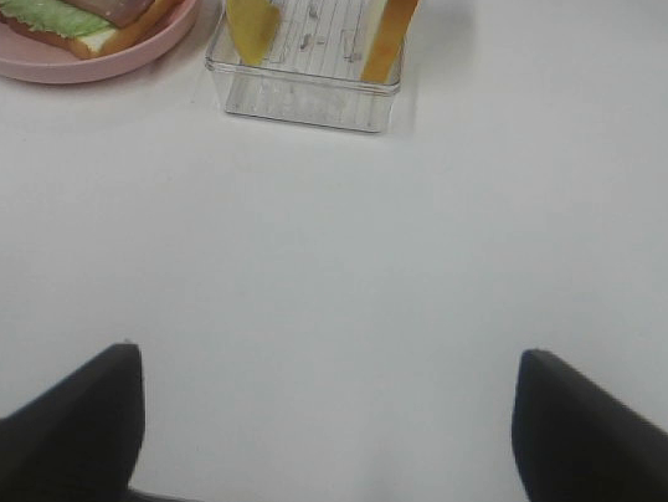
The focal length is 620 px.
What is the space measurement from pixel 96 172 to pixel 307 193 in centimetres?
14.1

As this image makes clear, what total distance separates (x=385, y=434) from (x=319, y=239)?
0.414ft

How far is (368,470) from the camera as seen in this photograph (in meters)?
0.318

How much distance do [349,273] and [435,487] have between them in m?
0.128

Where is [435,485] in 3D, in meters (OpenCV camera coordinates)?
(0.051, 0.117, 0.316)

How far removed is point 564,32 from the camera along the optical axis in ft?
1.674

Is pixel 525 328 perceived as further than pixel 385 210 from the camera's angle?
No

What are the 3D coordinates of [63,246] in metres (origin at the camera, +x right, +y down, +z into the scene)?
(-0.164, -0.003, 0.381)

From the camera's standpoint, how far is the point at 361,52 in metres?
0.489

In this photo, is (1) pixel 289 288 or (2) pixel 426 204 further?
(2) pixel 426 204

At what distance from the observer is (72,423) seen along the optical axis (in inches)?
3.49

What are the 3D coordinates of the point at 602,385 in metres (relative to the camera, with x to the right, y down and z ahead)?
(0.148, 0.074, 0.348)

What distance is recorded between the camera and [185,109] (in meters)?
0.447

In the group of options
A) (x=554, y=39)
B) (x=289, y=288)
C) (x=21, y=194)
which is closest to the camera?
(x=289, y=288)

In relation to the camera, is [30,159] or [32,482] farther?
[30,159]

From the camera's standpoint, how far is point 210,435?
324 mm

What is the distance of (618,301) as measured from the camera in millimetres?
377

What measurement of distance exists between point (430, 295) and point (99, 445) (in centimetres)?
29.0

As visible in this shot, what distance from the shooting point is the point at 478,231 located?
40.0cm

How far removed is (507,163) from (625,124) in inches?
3.97

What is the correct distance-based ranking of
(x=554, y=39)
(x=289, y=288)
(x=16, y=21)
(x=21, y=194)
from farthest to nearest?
(x=554, y=39) → (x=16, y=21) → (x=21, y=194) → (x=289, y=288)

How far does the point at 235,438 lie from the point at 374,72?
0.883ft

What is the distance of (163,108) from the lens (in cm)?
44.7
